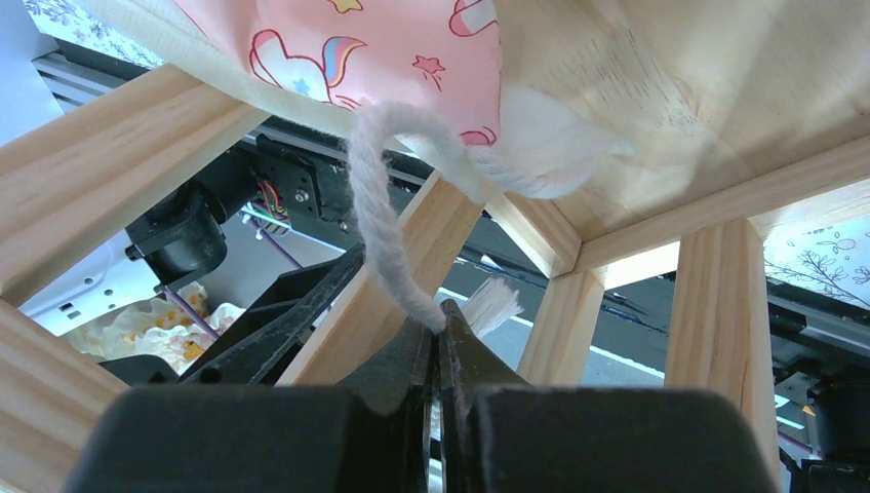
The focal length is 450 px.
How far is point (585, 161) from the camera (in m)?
0.203
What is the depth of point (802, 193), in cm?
16.2
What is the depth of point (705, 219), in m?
0.189
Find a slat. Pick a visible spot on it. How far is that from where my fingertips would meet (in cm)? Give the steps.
Where the fingertips would meet: at (436, 306), depth ≈ 14.9 cm
Slat: at (143, 161), depth ≈ 12.5 cm
Forward = object depth − fingertip depth = 12.5 − 14.9 = -2.4 cm
Right of the fingertips ≈ -8.4 cm
Down from the fingertips ≈ -4.4 cm
Straight-line distance = √(forward² + right² + down²) = √((-2.4)² + (-8.4)² + (-4.4)²) = 9.8 cm
